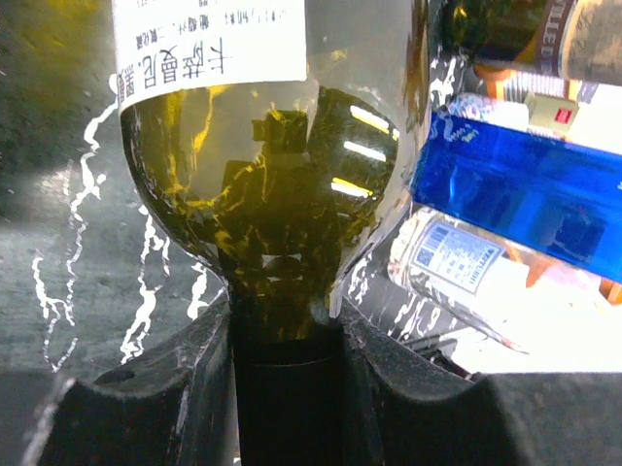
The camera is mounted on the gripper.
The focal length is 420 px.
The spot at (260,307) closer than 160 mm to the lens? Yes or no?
yes

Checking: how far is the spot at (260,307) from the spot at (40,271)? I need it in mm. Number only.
133

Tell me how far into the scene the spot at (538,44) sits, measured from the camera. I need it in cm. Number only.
28.3

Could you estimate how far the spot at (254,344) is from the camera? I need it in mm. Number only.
103

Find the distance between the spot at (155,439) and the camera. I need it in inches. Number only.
2.4

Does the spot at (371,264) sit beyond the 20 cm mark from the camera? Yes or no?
yes

